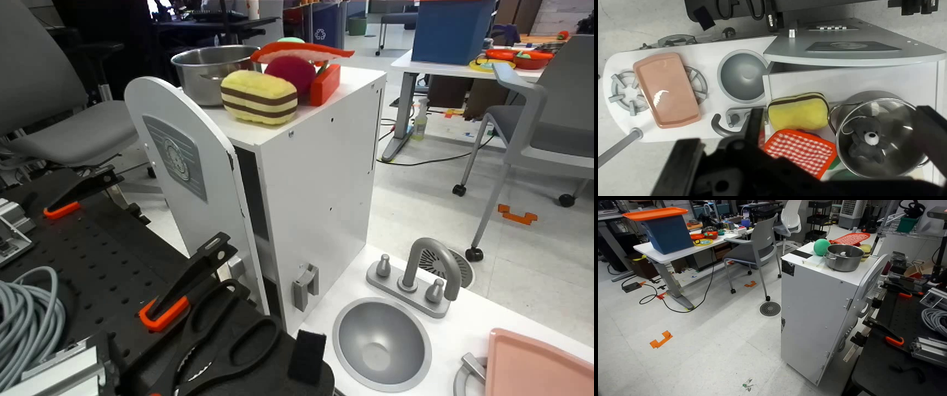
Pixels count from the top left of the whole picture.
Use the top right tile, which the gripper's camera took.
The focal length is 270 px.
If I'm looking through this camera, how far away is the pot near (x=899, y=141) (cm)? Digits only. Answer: 39.5
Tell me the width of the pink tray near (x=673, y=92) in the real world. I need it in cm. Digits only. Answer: 14.7
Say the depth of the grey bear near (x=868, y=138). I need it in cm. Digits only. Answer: 38.0
